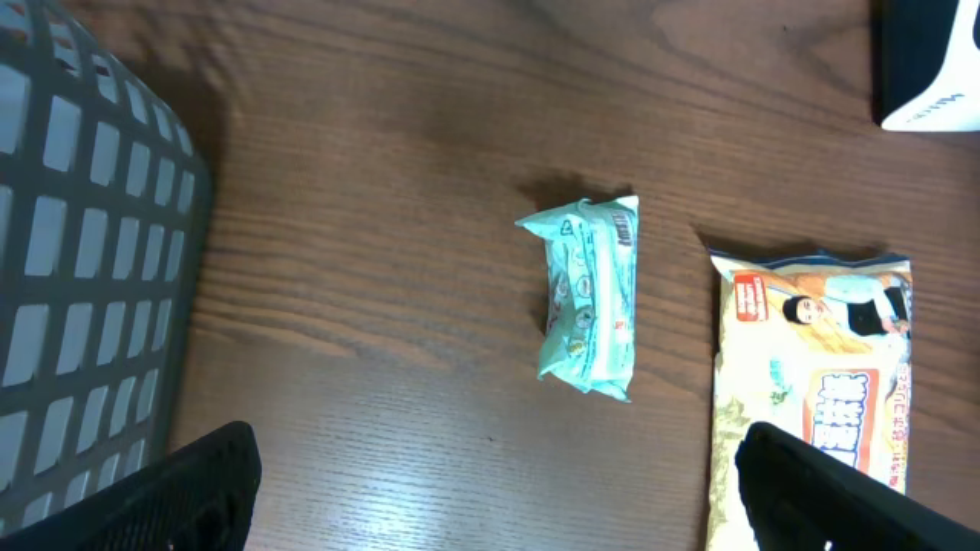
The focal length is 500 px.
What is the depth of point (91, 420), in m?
0.212
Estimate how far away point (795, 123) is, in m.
0.337
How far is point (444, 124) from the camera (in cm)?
32.3
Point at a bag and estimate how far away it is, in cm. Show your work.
Position in the image: (815, 331)
Edges: (714, 401), (909, 404)
Size in the image = √((909 − 714)² + (404 − 401)²) = 195 px
Physical size ≈ 11.0 cm
Distance = focal length × physical size ÷ size in the image = 500 × 11.0 ÷ 195 = 28.2 cm
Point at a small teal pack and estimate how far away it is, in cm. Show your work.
Position in the image: (587, 230)
Edges: (577, 202), (577, 387)
Size in the image = 387 − 202 = 185 px
Physical size ≈ 10.7 cm
Distance = focal length × physical size ÷ size in the image = 500 × 10.7 ÷ 185 = 28.9 cm
